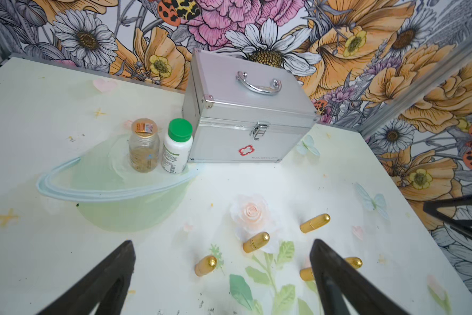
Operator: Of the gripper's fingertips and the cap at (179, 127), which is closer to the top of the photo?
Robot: the cap at (179, 127)
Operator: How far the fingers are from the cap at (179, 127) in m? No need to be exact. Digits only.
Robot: 0.24
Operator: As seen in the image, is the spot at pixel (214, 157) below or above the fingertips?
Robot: above
